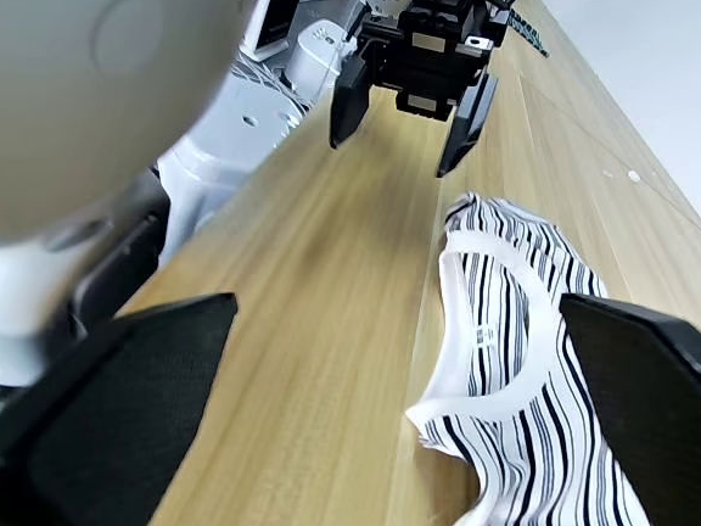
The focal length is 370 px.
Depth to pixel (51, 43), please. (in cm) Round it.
About 11 cm.

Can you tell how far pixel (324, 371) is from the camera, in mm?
About 204 mm.

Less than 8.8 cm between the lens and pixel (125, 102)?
No.

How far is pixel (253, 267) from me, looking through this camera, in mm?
About 225 mm.

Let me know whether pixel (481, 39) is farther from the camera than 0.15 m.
Yes.

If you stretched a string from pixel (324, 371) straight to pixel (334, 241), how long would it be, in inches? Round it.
About 4 in.

